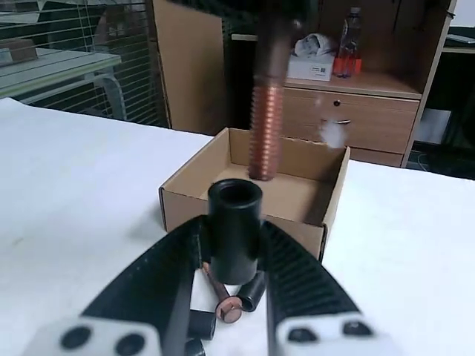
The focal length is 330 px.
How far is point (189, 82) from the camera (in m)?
1.35
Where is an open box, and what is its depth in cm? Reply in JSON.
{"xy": [185, 202], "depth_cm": 30.3}
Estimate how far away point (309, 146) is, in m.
0.40
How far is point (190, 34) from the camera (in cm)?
129.4
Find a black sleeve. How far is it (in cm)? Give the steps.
Location: (235, 234)
Edges: (234, 179), (234, 285)
Size in pixels = 285 - 179 = 106 px
Physical size ≈ 4.2 cm
Depth = focal length × physical size / size in pixels = 330 × 4.2 / 106 = 13.1 cm
